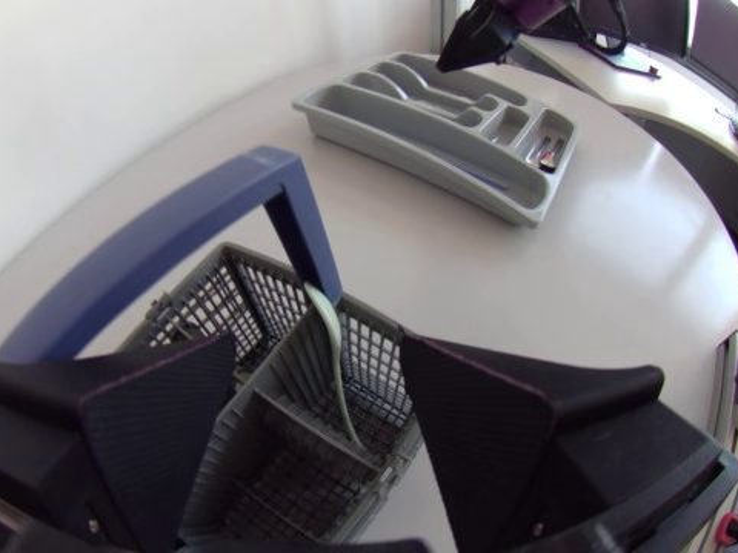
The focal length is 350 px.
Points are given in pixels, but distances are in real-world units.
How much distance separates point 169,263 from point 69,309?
0.087ft

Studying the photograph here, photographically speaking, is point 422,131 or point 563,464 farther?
point 422,131

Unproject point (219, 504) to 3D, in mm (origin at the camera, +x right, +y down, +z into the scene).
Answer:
(-86, 146, 170)

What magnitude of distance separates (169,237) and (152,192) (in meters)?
0.449

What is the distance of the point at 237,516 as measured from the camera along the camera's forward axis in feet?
0.592

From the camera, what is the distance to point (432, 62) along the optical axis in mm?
535

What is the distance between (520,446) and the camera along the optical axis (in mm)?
53

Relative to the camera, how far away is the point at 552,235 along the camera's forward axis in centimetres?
35.3

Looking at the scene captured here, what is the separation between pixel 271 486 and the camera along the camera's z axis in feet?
0.645

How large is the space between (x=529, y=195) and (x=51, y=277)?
63.3cm

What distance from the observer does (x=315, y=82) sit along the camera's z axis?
61.1 cm

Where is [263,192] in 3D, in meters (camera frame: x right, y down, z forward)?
(-0.028, -0.023, 0.089)

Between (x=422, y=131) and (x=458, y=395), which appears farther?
(x=422, y=131)

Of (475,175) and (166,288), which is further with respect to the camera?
(475,175)

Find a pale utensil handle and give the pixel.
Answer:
(340, 377)

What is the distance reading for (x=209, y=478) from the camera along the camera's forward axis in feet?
0.488

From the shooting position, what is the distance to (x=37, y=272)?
13.08 inches

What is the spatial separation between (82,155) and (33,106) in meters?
0.131
